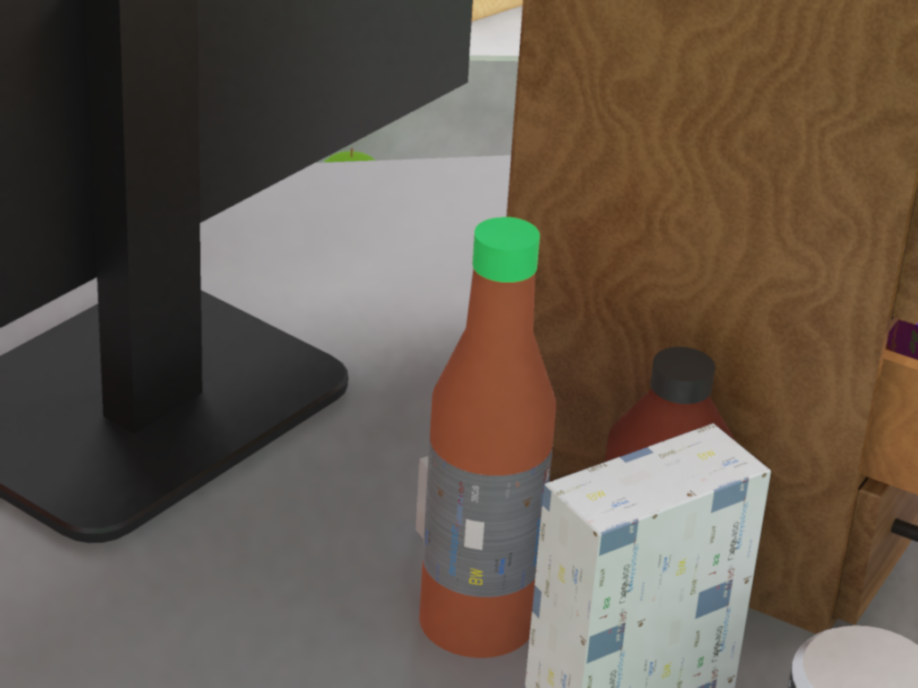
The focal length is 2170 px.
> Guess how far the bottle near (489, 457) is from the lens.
102.6 cm
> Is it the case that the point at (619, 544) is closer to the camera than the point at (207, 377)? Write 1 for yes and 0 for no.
1
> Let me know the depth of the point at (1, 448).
120.4 cm
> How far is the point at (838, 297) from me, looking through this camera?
102.3 cm
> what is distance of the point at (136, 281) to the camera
117.1 cm
